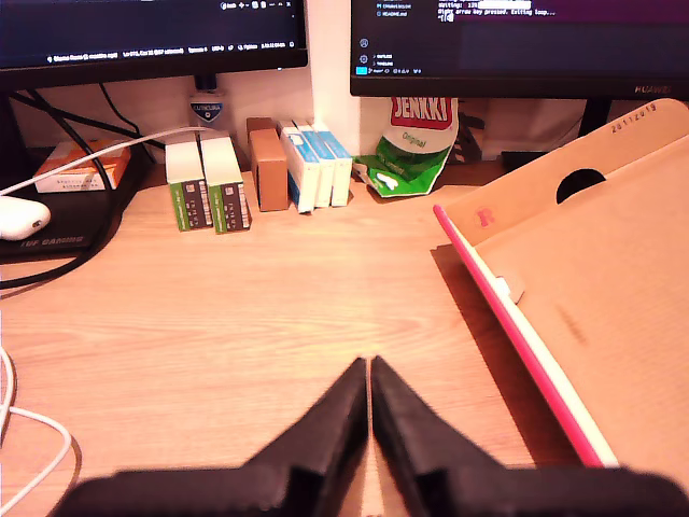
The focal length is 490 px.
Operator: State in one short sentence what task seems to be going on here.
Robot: A gripper is held over a mostly clear desk, but it isn't holding anything, so the exact task isn't clear.
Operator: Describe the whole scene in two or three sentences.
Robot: A dark gripper reaches in from the bottom of the view over a wood-look desk. Several small boxes and a green and white Jenkki bag stand along the back beneath two monitors, and an open cardboard box with a red edge is on the right. On the left are some cables and a white rounded object that looks like a computer mouse.
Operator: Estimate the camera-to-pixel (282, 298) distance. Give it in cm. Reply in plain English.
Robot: The estimated depth of pixel (282, 298) from the camera is 36.7 centimetres.
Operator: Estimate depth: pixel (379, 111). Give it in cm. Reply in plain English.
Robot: In camera coordinates, pixel (379, 111) has a depth of 57.3 centimetres.
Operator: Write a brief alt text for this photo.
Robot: Gripper above a wooden desk with small boxes and monitors
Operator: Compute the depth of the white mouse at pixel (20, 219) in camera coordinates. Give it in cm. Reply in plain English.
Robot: Relative to the camera, the white mouse at pixel (20, 219) sits at a depth of 40.2 centimetres.
